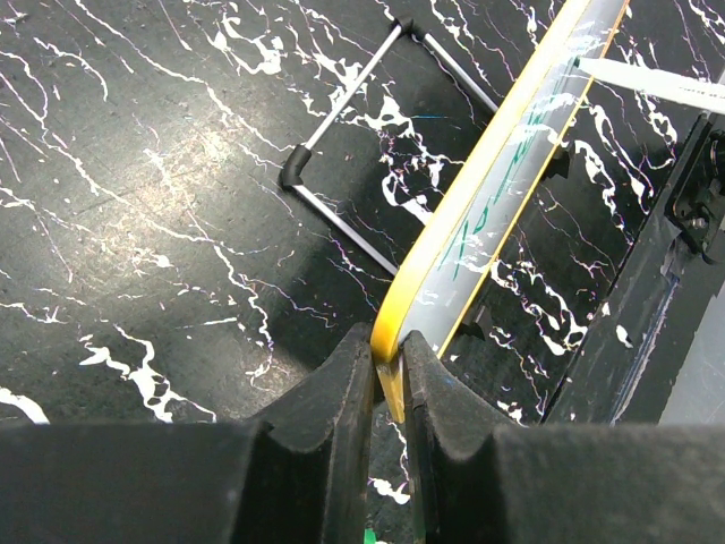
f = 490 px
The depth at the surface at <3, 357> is 9.4 in.
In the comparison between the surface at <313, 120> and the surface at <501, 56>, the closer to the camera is the surface at <313, 120>.
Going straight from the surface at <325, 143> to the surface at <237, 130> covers 2.1 in.
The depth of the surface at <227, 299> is 11.0 in.
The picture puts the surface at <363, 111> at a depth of 12.7 in.
